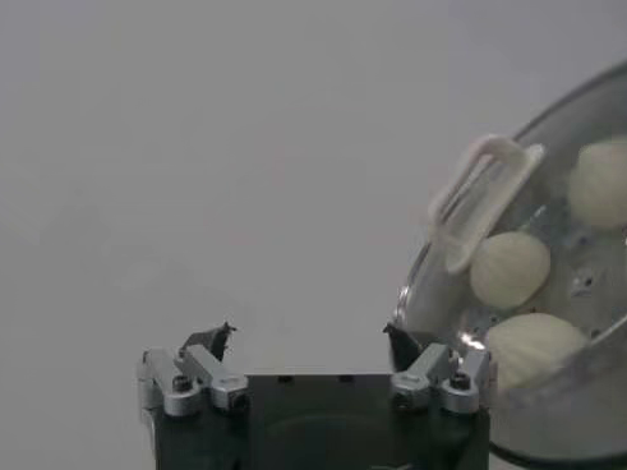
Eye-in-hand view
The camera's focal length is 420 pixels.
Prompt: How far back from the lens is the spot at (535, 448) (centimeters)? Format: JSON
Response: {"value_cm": 24.5}

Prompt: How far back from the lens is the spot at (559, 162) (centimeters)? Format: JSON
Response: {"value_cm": 40.9}

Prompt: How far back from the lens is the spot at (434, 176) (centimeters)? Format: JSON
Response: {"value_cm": 64.3}

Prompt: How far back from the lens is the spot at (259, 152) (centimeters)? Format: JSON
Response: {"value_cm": 58.3}

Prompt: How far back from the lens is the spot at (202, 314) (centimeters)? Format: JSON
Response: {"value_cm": 55.7}

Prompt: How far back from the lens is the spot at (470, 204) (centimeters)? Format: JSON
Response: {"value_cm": 45.6}

